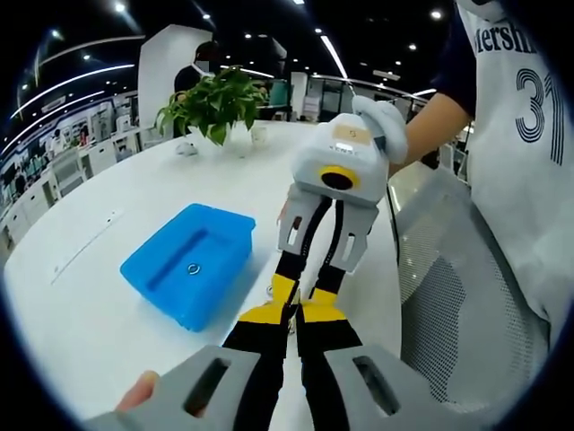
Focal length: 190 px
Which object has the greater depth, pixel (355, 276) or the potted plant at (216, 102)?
potted plant at (216, 102)
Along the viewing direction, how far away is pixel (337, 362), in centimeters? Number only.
5
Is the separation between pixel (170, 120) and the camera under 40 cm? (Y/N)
N.
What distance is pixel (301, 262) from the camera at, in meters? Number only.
0.16
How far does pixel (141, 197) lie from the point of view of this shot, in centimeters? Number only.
39
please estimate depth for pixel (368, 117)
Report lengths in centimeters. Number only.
12
